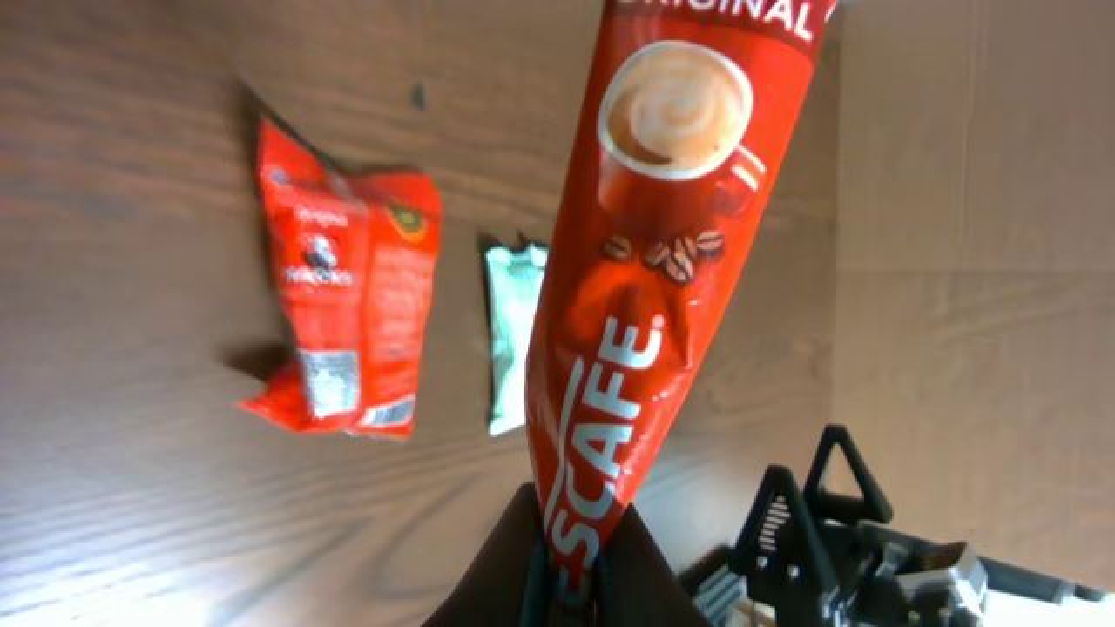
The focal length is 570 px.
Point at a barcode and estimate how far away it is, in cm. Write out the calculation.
Location: (331, 371)
Edge pixels: (327, 352), (336, 414)
Size in the image = √((336 - 327)² + (414 - 352)²) = 63 px
Physical size ≈ 3.1 cm
Distance = focal length · physical size / size in the image = 570 · 3.1 / 63 = 28.0 cm
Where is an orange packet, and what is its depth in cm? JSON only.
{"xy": [702, 61], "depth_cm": 6.5}
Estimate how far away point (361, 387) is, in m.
0.286
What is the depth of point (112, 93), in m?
0.243
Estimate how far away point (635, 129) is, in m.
0.068
